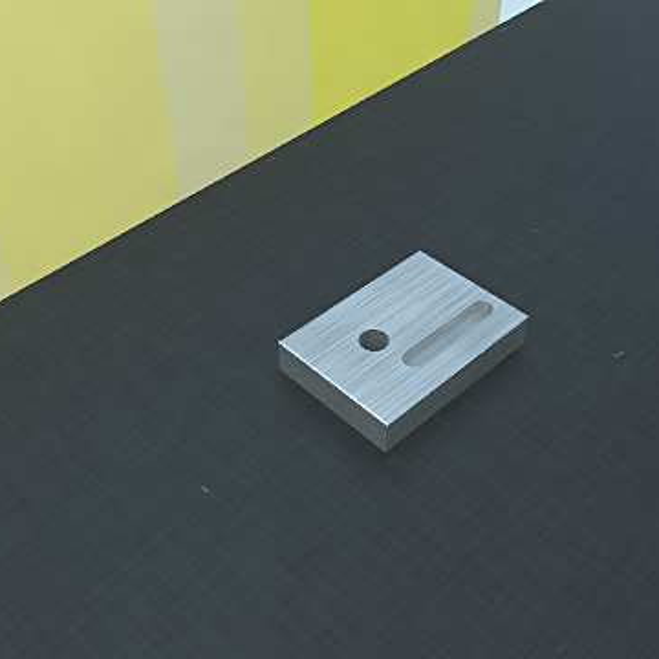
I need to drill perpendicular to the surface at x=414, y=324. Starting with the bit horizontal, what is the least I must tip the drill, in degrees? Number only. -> 90
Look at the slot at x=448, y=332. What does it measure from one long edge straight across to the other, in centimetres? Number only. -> 1.1
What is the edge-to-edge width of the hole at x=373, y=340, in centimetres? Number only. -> 1.4
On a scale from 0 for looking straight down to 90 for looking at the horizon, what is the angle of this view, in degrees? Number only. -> 46
